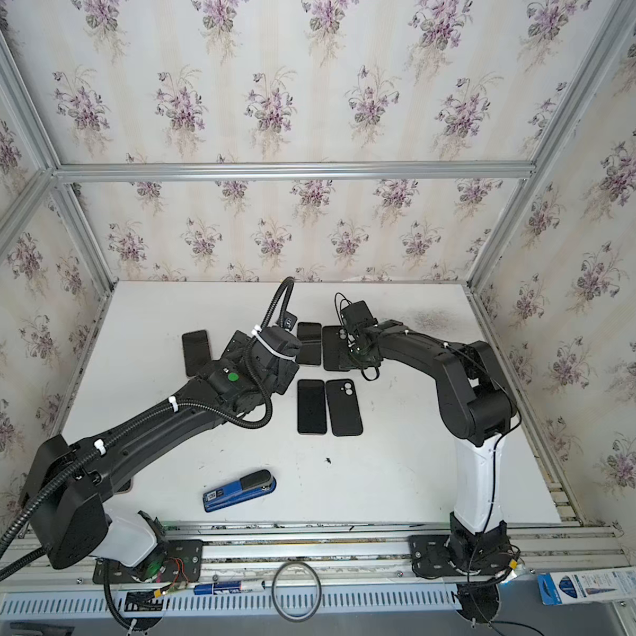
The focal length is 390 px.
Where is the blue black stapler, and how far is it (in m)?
(262, 482), 0.787 m
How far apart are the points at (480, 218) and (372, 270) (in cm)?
34.0
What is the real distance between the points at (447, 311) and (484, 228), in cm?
27.3
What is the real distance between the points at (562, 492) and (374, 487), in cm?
42.0
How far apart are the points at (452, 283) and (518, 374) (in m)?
0.355
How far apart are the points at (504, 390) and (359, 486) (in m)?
0.407
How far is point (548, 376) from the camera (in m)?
0.976
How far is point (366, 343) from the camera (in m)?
0.777
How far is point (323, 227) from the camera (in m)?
1.159
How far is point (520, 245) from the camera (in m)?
1.080
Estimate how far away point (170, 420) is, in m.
0.483
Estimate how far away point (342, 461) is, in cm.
87.1
